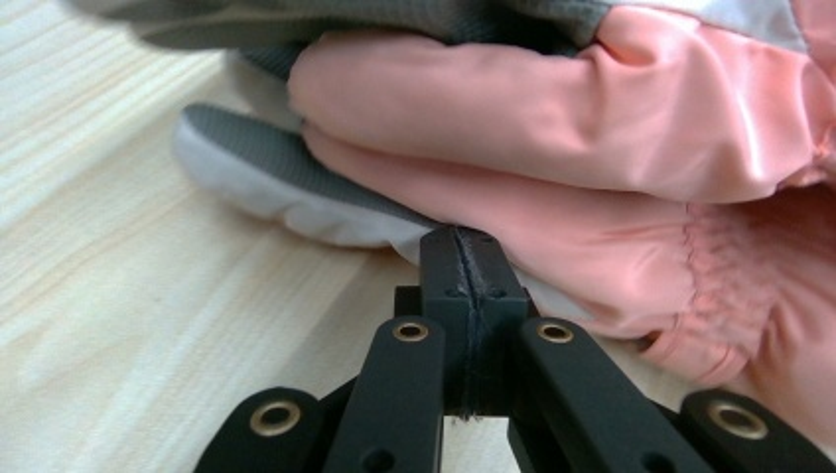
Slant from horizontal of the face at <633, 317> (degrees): 72 degrees
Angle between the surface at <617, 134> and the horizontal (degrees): 45 degrees
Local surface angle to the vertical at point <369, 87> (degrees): 37 degrees
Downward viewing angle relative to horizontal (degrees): 60 degrees
